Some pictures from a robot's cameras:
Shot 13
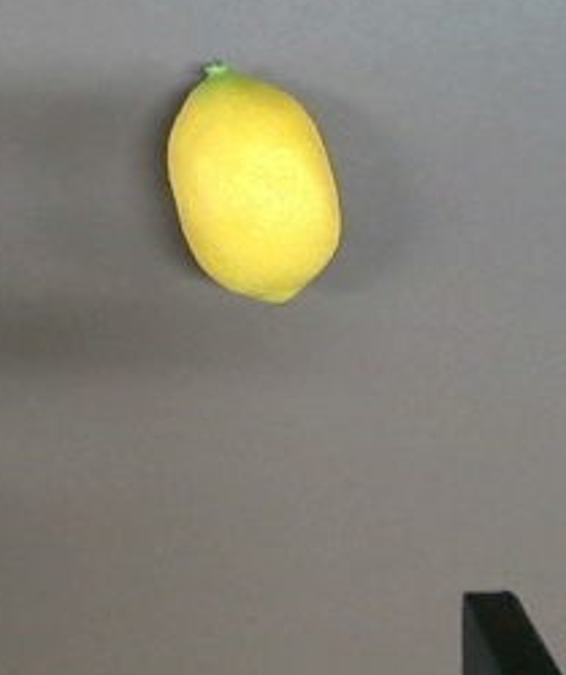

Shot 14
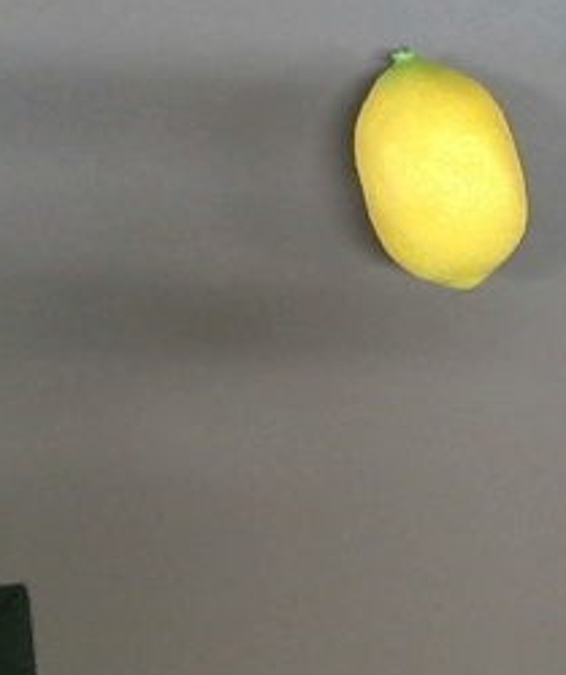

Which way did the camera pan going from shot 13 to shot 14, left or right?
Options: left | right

left

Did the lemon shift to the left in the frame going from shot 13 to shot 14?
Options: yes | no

no

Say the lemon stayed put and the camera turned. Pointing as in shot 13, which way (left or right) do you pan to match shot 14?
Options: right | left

left

